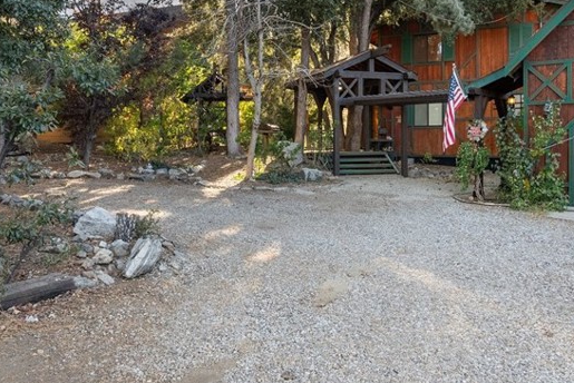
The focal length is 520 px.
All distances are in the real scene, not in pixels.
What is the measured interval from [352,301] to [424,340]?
0.89 metres

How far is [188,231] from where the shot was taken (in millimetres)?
7261

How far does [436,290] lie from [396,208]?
14.6ft

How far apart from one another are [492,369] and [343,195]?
7.51 m

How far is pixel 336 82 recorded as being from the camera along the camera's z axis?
1401cm

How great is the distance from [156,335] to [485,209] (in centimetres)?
690

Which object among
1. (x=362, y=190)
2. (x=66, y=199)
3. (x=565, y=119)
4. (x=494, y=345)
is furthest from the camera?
(x=362, y=190)

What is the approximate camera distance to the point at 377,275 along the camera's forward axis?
5.41 meters

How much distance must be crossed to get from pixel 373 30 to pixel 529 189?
1113cm

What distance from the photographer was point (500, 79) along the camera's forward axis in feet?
34.8

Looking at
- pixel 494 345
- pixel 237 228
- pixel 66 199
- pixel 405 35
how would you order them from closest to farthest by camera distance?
pixel 494 345 < pixel 66 199 < pixel 237 228 < pixel 405 35

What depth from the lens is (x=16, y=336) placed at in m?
3.91

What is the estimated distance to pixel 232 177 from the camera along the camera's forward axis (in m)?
13.3

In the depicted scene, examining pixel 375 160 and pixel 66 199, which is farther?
pixel 375 160

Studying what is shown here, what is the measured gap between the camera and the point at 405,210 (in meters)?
9.10

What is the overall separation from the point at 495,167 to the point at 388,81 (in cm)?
398

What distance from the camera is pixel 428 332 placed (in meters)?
4.07

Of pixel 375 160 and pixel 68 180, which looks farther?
pixel 375 160

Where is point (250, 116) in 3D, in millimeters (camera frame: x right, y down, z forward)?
(-1298, -2713, 18195)

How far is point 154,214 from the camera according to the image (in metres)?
8.30

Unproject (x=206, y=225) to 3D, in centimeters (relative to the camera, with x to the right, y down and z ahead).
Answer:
(-118, 47, 771)

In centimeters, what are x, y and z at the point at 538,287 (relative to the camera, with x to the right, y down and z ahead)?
(237, 88, 505)

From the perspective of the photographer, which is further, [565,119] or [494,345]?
[565,119]
